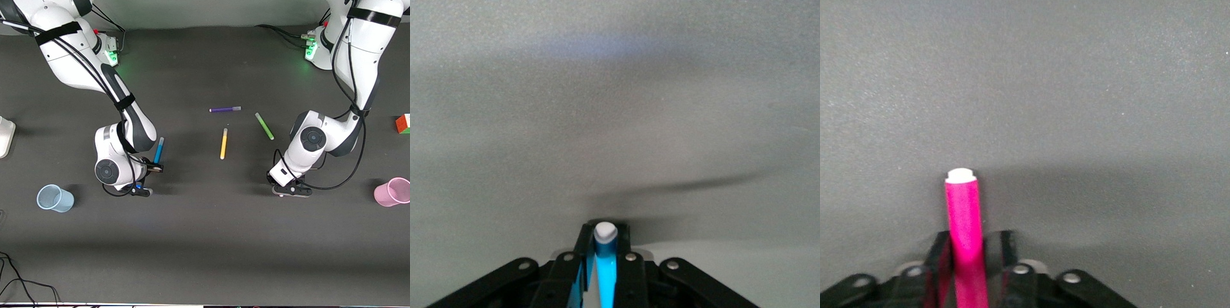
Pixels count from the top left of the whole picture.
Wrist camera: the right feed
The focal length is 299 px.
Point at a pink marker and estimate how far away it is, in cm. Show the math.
Position in the image: (965, 230)
Edges: (952, 250), (982, 248)
Size in the image = √((982 - 952)² + (250 - 248)²) = 30 px
Physical size ≈ 1.5 cm
Distance = focal length · physical size / size in the image = 299 · 1.5 / 30 = 14.9 cm
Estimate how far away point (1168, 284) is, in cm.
16.1
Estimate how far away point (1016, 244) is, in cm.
14.5
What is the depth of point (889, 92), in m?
0.152
